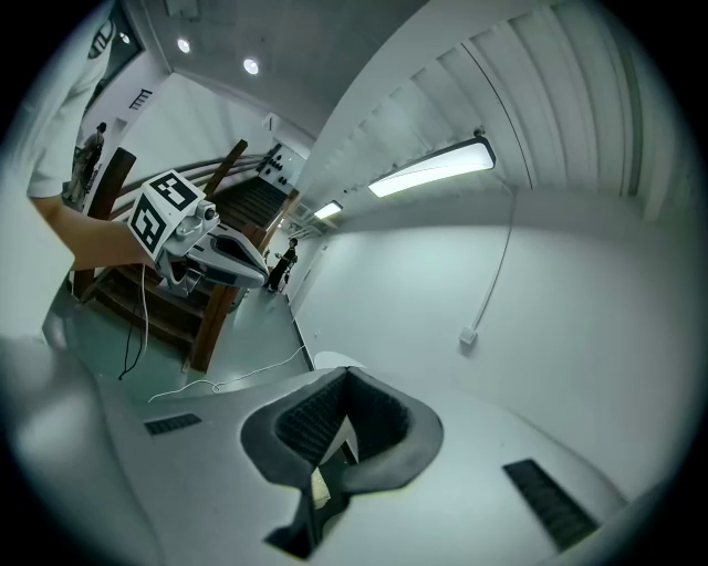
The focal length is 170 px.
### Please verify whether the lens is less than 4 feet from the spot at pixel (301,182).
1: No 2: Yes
1

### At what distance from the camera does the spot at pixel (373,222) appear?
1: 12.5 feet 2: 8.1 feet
2

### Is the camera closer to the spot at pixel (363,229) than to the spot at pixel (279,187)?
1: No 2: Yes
2

